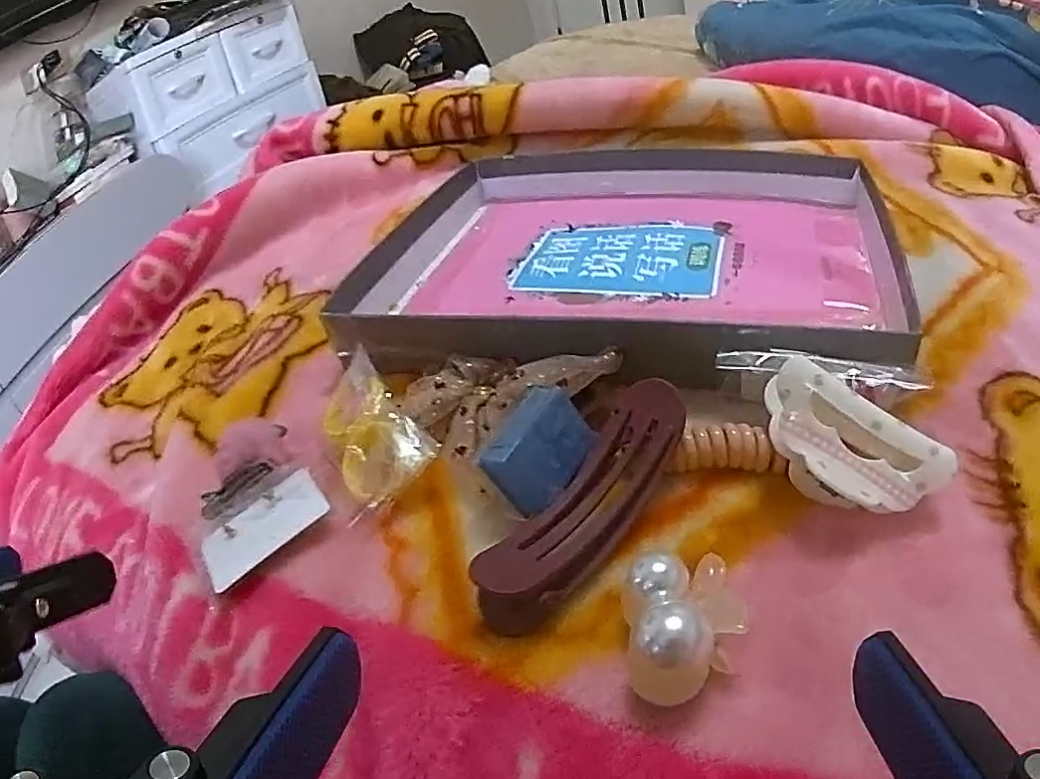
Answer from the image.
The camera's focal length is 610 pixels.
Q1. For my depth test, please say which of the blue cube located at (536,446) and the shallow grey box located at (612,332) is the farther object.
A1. The shallow grey box

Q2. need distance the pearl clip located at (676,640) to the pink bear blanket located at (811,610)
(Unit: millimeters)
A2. 57 millimeters

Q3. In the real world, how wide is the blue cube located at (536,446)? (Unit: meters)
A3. 0.044 meters

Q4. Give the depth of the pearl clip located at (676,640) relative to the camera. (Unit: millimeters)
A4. 167 millimeters

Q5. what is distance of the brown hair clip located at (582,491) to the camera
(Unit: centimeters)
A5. 22.7 centimeters

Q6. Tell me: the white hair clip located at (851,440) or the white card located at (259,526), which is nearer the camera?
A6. The white hair clip

